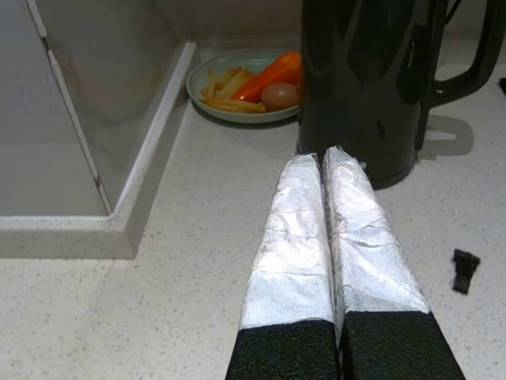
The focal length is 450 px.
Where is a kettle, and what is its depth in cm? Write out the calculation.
Location: (368, 54)
Opposite edges: (302, 61), (496, 61)
Apparent size = 496 − 302 = 194 px
Physical size ≈ 18.5 cm
Depth = focal length × physical size / apparent size = 450 × 18.5 / 194 = 42.9 cm
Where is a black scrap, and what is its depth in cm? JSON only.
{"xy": [465, 271], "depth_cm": 41.4}
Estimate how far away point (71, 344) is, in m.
0.368
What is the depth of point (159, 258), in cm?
43.4
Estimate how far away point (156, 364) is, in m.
0.354
